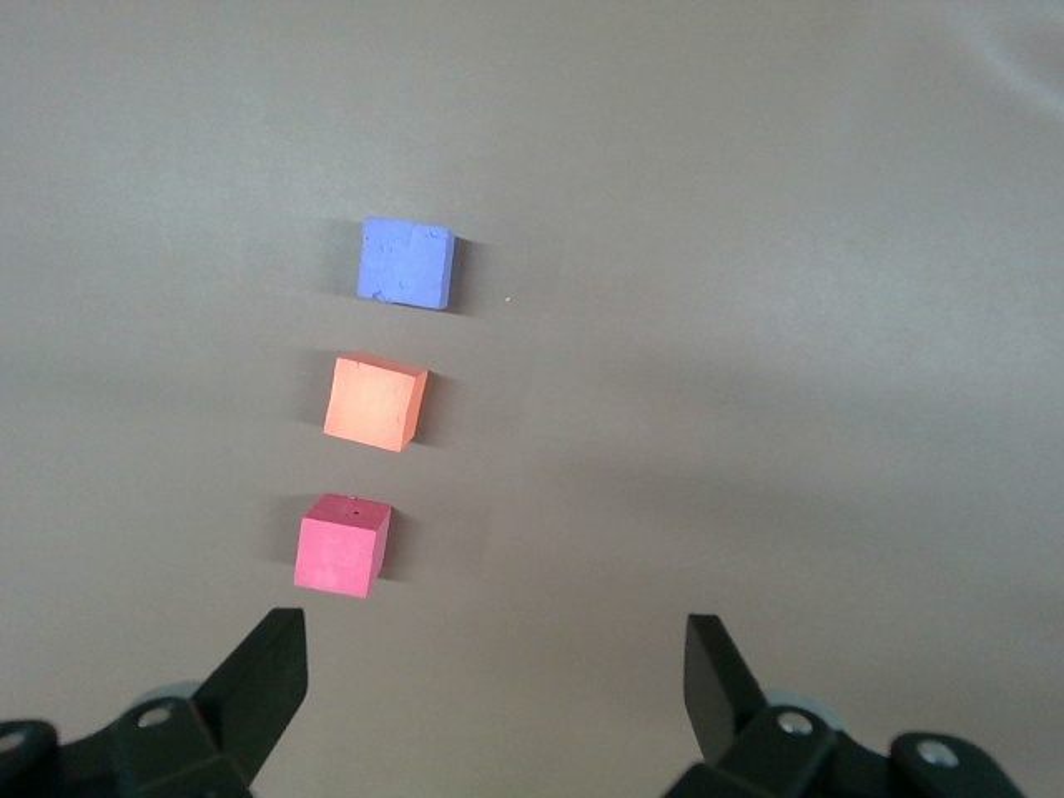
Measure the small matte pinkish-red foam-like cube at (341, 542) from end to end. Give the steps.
Physical size: about 8.0 cm
Edge pixels: (332, 592), (350, 497)
Size in the image = sqrt((350 - 332)^2 + (592 - 497)^2) = 97 px
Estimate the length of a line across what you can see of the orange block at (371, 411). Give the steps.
Physical size: about 6.7 cm
Edge pixels: (364, 443), (385, 359)
Size in the image = sqrt((385 - 364)^2 + (443 - 359)^2) = 87 px
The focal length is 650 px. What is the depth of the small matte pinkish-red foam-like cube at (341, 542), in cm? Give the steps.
Distance from the camera = focal length * physical size / size in the image = 650 * 8.0 / 97 = 53.6 cm
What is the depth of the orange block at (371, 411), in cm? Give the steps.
Distance from the camera = focal length * physical size / size in the image = 650 * 6.7 / 87 = 50.1 cm
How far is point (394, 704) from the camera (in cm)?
60.2
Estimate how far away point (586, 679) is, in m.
0.603
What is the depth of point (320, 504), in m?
0.537
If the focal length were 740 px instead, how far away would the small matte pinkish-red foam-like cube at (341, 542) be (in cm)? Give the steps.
Distance from the camera = focal length * physical size / size in the image = 740 * 8.0 / 97 = 61.0 cm
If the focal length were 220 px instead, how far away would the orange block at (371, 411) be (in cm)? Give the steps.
Distance from the camera = focal length * physical size / size in the image = 220 * 6.7 / 87 = 16.9 cm
